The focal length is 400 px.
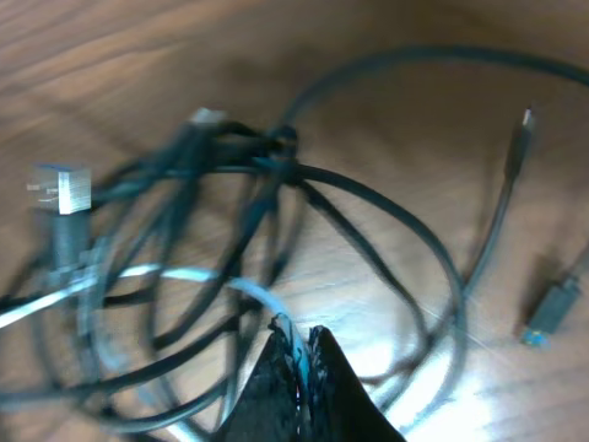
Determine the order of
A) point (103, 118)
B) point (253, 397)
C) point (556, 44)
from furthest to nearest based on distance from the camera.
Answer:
point (103, 118) → point (556, 44) → point (253, 397)

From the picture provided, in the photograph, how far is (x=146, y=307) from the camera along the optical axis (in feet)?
0.788

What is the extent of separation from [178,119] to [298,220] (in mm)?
93

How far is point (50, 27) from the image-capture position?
0.247 metres

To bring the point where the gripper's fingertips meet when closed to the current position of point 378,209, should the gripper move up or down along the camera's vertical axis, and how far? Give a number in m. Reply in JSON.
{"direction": "up", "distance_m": 0.041}

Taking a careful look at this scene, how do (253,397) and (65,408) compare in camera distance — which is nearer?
(253,397)

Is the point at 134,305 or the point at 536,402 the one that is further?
the point at 134,305

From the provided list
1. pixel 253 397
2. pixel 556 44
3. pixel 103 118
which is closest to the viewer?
pixel 253 397

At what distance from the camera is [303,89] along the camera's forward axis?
0.223 m

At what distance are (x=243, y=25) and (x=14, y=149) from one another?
6.59 inches

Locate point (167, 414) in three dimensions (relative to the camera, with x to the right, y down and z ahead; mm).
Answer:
(-75, 114, 234)

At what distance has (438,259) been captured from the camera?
8.44 inches

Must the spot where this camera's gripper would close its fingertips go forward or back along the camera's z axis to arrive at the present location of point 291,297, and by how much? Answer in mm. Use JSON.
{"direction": "forward", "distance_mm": 133}

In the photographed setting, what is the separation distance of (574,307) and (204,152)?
0.215 meters

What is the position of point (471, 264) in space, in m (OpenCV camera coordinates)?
(0.094, 0.023, 0.212)

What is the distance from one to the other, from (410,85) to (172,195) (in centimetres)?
14.9

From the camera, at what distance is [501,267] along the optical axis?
0.210 metres

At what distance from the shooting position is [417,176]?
215mm

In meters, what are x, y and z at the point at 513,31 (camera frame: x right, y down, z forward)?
(0.113, -0.098, 0.204)

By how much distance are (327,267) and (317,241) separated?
0.015 m

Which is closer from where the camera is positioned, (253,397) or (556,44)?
(253,397)

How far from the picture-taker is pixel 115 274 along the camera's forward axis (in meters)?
0.242

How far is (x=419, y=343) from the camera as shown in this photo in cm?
21.7

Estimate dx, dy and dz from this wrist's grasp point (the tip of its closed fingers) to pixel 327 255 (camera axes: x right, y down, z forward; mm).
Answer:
(19, -15, 129)

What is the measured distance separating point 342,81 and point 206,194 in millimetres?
100

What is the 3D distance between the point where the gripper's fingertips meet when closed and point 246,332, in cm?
13.9

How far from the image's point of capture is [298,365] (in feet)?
0.246
